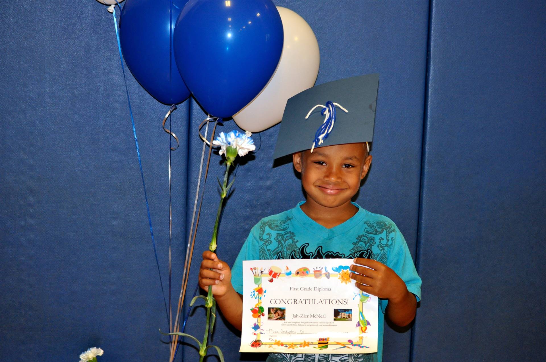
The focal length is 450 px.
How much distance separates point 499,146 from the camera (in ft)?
5.74

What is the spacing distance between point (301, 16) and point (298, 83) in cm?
36

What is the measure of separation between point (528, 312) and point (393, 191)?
77 cm

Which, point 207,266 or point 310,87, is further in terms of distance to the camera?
point 310,87

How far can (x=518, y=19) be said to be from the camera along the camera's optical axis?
1716 millimetres

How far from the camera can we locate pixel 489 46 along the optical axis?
1.70 metres

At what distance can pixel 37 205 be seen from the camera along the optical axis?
5.21 feet

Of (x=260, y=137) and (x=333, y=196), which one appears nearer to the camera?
(x=333, y=196)

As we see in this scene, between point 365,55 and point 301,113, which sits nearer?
point 301,113

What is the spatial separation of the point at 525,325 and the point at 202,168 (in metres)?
1.45

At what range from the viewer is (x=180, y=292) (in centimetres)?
166

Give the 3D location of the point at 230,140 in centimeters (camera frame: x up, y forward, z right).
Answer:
(10, 111, -10)

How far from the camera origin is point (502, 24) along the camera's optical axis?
170 centimetres

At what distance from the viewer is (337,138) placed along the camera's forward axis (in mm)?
1196

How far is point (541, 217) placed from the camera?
1803mm

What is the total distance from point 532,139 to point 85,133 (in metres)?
1.69

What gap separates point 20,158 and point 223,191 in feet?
2.93

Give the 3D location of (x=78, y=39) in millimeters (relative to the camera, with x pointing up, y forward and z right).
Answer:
(488, 1549, -669)

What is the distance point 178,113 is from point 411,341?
1.26 m

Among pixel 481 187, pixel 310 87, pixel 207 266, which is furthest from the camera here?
pixel 481 187

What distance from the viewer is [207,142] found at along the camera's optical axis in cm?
158

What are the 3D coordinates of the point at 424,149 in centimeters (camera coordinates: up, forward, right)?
(12, 171, 58)

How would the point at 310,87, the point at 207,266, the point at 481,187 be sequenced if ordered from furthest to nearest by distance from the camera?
the point at 481,187
the point at 310,87
the point at 207,266
